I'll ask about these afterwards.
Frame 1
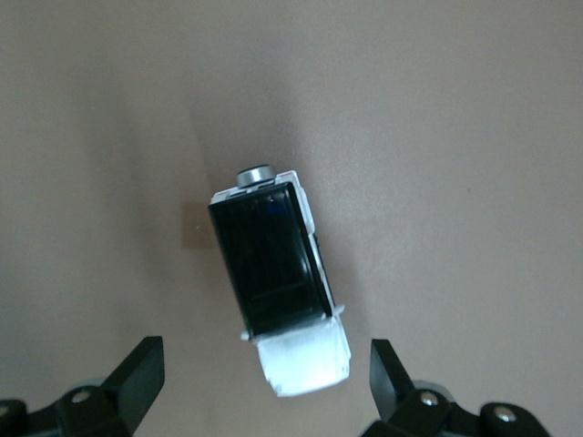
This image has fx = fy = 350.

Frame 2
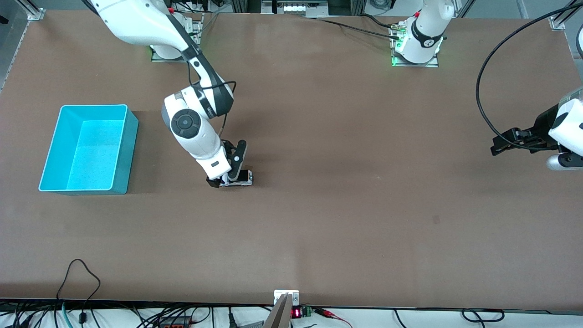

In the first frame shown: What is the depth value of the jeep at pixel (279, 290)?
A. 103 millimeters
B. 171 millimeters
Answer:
B
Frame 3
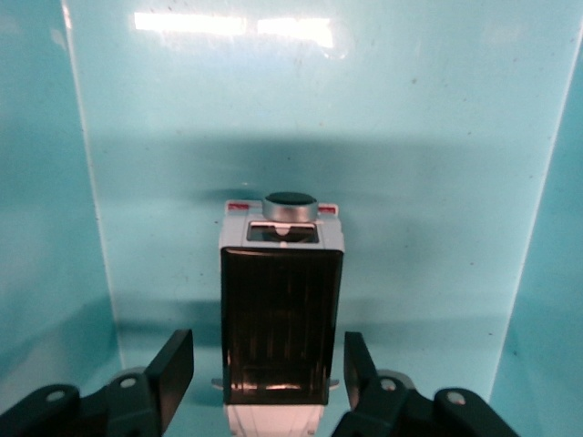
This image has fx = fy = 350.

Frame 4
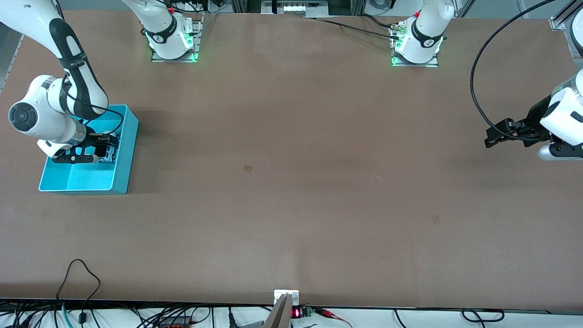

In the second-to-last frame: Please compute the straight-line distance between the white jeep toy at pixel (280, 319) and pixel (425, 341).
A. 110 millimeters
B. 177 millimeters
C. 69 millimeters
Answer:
A
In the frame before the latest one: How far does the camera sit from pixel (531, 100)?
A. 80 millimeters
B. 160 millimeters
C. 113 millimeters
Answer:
B
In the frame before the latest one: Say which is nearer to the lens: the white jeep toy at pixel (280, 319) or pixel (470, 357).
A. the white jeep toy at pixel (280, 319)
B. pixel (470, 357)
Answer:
A
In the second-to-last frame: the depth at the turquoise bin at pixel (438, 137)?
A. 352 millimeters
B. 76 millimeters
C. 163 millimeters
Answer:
C
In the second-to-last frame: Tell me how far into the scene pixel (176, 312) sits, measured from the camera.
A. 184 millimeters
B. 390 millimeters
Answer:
A
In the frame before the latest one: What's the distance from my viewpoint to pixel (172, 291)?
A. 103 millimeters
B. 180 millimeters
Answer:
B
